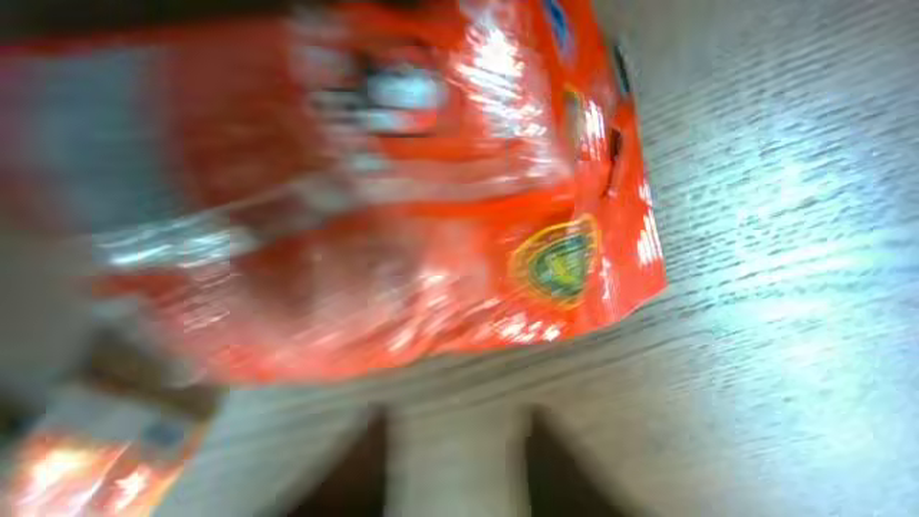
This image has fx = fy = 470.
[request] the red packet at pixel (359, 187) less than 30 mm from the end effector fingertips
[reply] no
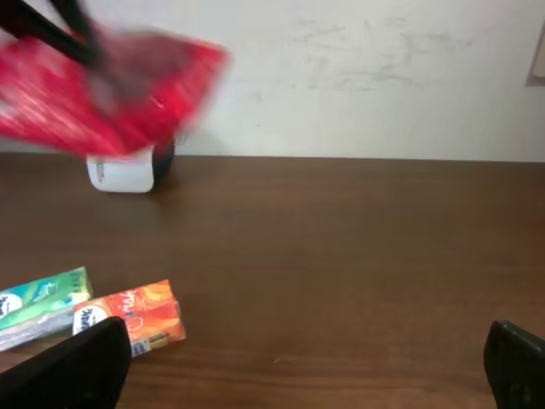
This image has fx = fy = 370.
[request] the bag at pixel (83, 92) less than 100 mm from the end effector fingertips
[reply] no
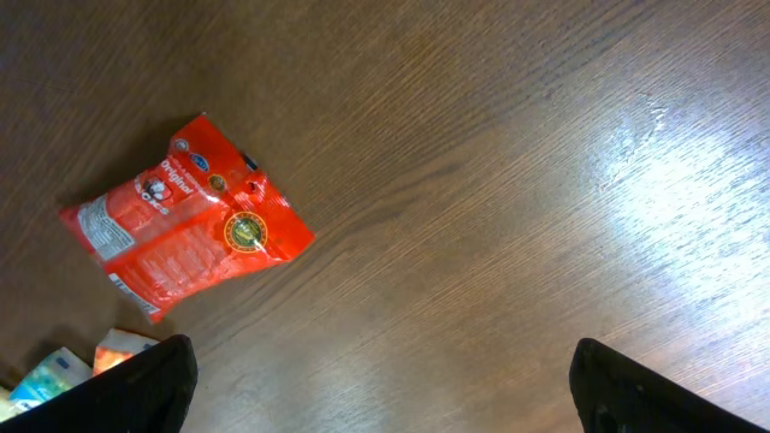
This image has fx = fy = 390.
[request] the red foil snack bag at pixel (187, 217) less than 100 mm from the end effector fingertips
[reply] no
